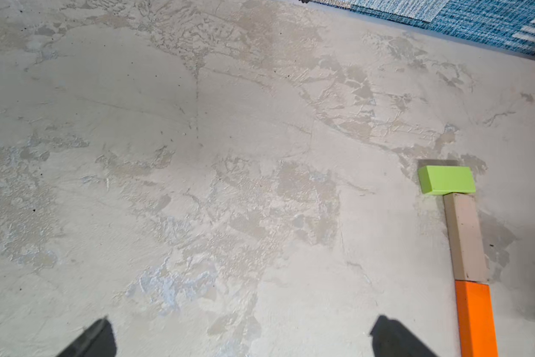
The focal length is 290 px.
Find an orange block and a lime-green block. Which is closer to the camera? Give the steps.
Orange block: at (476, 320), depth ≈ 29.1 cm
Lime-green block: at (442, 179), depth ≈ 33.1 cm
Comparison: 29.1 < 33.1
Answer: orange block
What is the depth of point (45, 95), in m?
0.287
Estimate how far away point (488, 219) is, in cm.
34.4
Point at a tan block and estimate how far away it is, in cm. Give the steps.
Location: (470, 268)
Edge pixels: (449, 240), (481, 236)
Size in the image = √((481 − 449)² + (240 − 236)²) = 32 px
Actual size ≈ 3.5 cm
Distance from the camera = focal length × actual size ÷ size in the image = 290 × 3.5 ÷ 32 = 31.7 cm
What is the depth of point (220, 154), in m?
0.302
